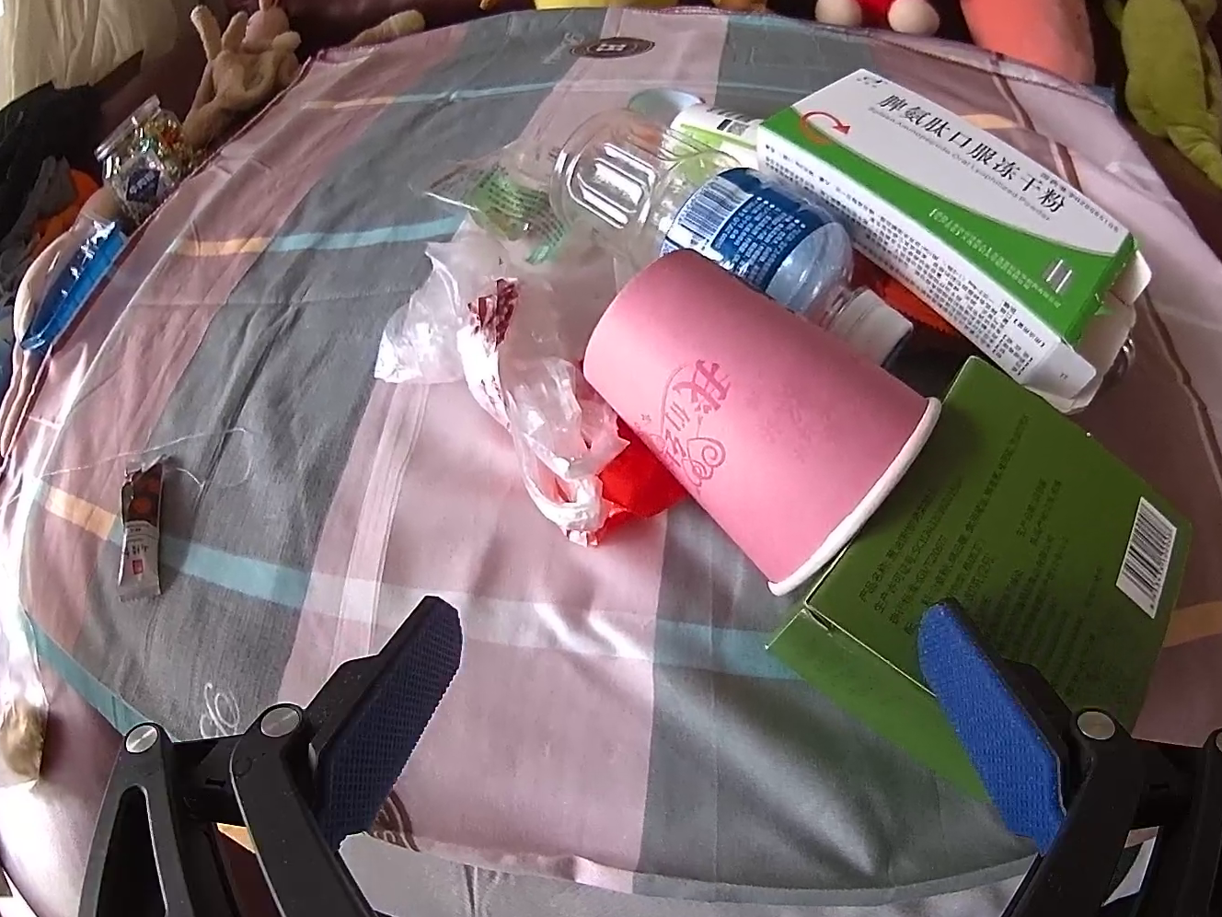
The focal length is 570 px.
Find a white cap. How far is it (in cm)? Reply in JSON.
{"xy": [865, 322], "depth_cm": 18.2}
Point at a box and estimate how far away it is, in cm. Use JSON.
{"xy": [997, 243], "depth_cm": 16.5}
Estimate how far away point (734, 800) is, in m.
0.144
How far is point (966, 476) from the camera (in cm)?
13.3
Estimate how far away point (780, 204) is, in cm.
18.2
